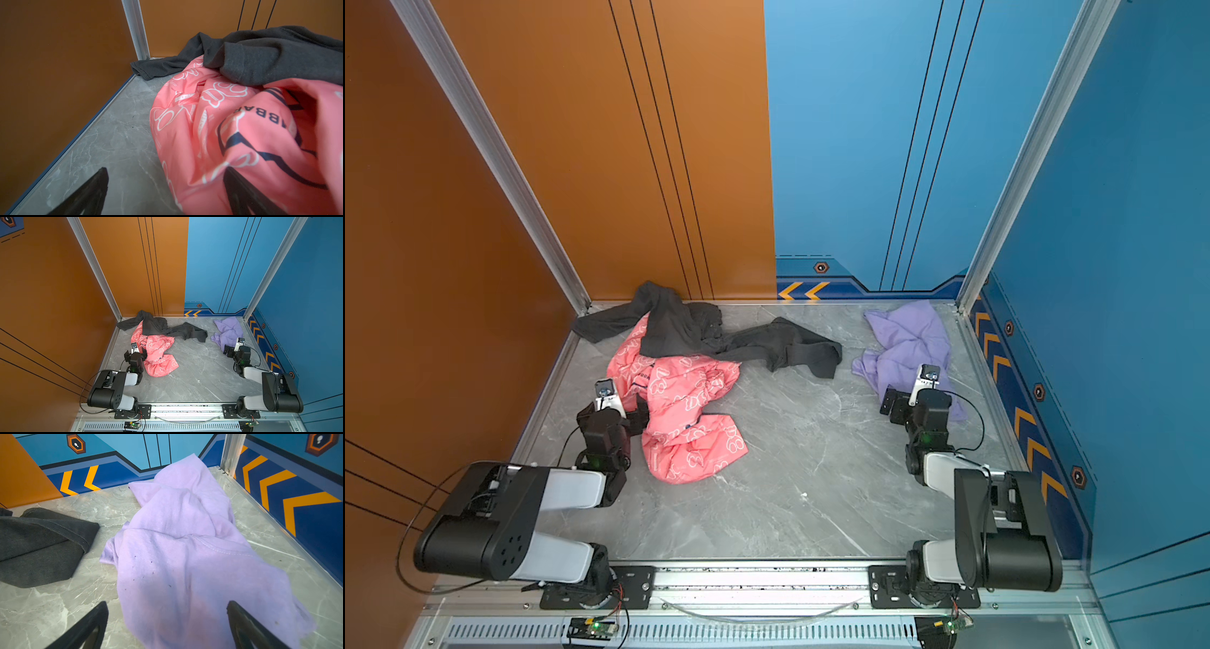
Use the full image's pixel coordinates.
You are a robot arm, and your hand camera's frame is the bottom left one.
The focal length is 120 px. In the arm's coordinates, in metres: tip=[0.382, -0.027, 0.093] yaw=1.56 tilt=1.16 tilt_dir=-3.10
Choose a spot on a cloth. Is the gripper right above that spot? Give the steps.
Cloth: at (176, 545)
Spot straight below the gripper: (172, 618)
Offset right in the image ≈ 0.010 m
Offset up in the image ≈ 0.074 m
Image right, in the arm's axes = (cos(yaw), sin(yaw)) = (cos(1.56), sin(1.56)) = (0.011, 1.000)
Image up, in the arm's axes = (-sin(yaw), cos(yaw)) = (-1.000, 0.011)
Move = offset right · image right + offset up · image up = 0.010 · (0.011, 1.000) + 0.074 · (-1.000, 0.011) = (-0.074, 0.011) m
Goal = tip + move = (0.382, -0.027) + (-0.074, 0.011) = (0.308, -0.016) m
Length of the move = √((-0.074)² + 0.011²) = 0.075 m
Lined up (within 0.02 m)? 0.075 ≥ 0.02, so no
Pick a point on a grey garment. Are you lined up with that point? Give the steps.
Grey garment: at (42, 545)
Spot straight below the gripper: (172, 618)
Offset right in the image ≈ -0.202 m
Offset up in the image ≈ 0.093 m
Image right, in the arm's axes = (cos(yaw), sin(yaw)) = (cos(1.56), sin(1.56)) = (0.011, 1.000)
Image up, in the arm's axes = (-sin(yaw), cos(yaw)) = (-1.000, 0.011)
Move = offset right · image right + offset up · image up = -0.202 · (0.011, 1.000) + 0.093 · (-1.000, 0.011) = (-0.095, -0.201) m
Goal = tip + move = (0.382, -0.027) + (-0.095, -0.201) = (0.287, -0.228) m
Length of the move = √((-0.095)² + (-0.201)²) = 0.222 m
Lined up (within 0.02 m)? 0.222 ≥ 0.02, so no
